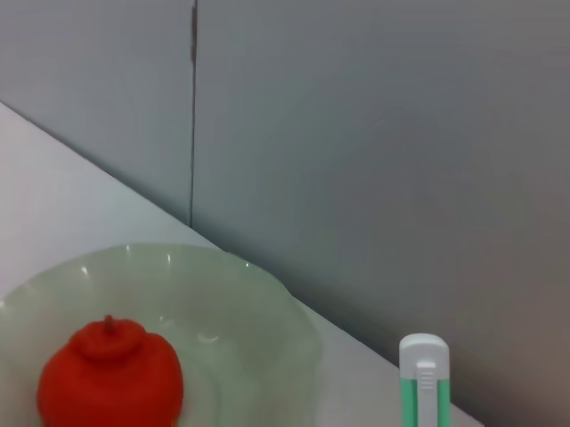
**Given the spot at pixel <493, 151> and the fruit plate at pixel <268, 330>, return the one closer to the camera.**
Pretty sure it's the spot at pixel <493, 151>.

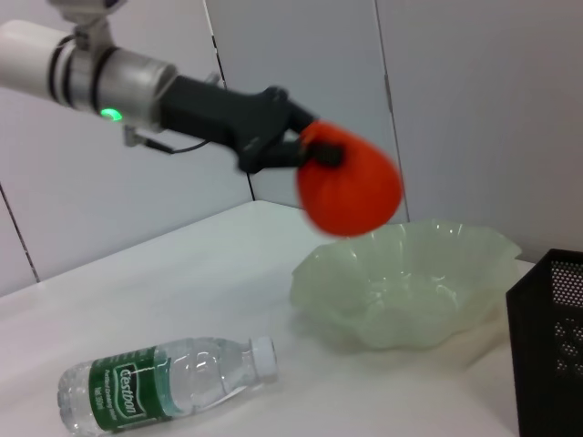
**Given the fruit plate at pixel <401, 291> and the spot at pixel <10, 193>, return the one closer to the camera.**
Pretty sure it's the fruit plate at pixel <401, 291>.

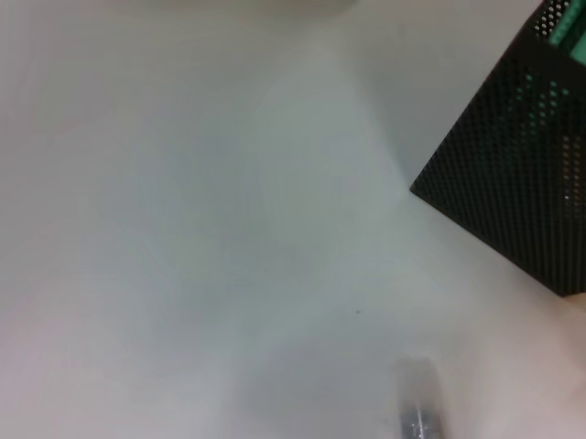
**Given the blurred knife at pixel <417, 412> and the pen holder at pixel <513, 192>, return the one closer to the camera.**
Pretty sure it's the pen holder.

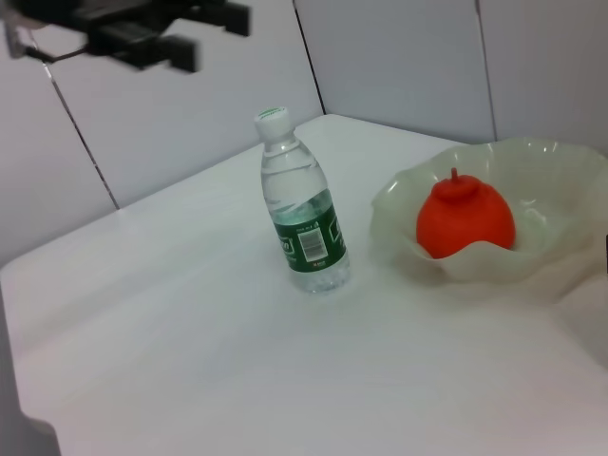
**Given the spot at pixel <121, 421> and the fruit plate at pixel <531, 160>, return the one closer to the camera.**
Pretty sure it's the spot at pixel <121, 421>.

